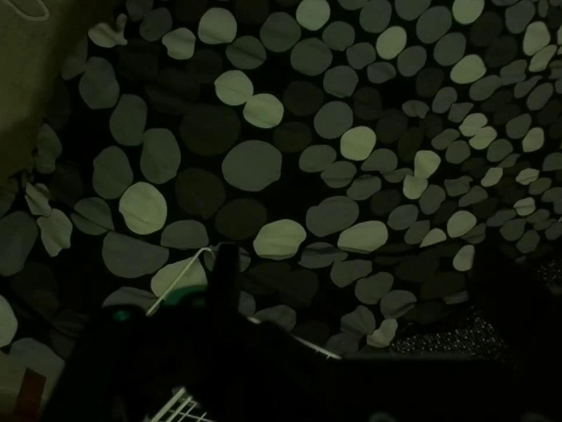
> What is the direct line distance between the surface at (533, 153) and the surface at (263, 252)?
484 mm
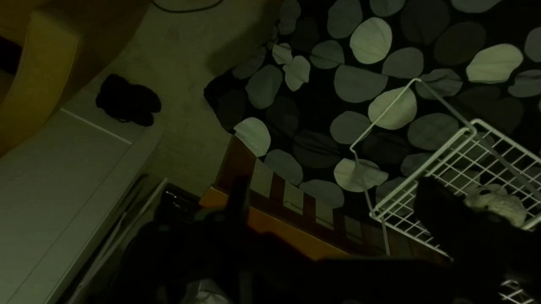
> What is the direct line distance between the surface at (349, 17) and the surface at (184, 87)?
1127 mm
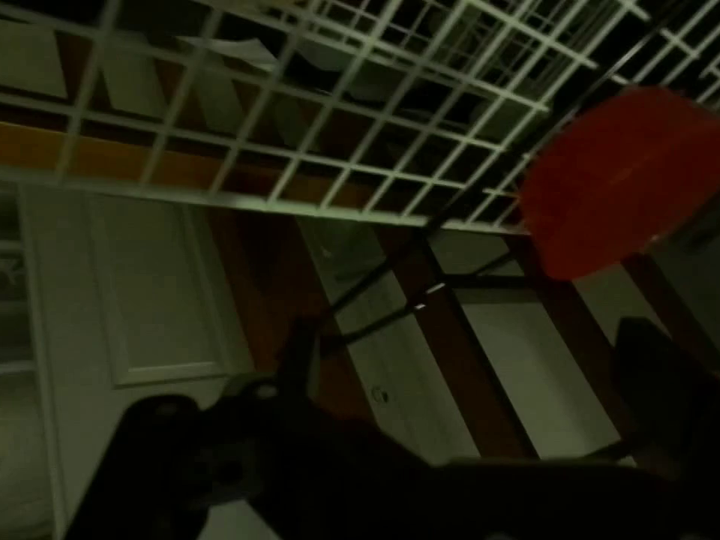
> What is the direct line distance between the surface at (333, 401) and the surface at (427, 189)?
248 mm
